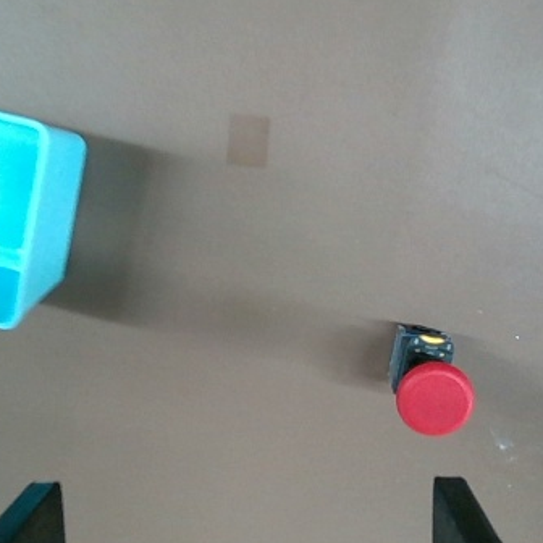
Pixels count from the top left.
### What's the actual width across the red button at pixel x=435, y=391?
3.8 centimetres

